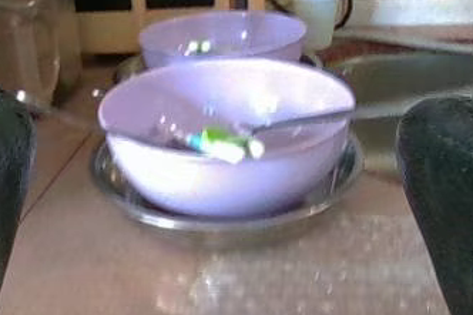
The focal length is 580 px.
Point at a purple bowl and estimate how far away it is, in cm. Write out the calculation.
Pixel: (235, 33)
Edges: (140, 41), (303, 33)
Apparent size = sqrt((303 - 140)^2 + (41 - 33)^2) = 163 px
Physical size ≈ 14.3 cm
Depth = focal length * physical size / apparent size = 580 * 14.3 / 163 = 50.9 cm
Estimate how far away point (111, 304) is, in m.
0.285
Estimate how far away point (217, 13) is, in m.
0.560
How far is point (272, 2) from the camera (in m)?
0.726
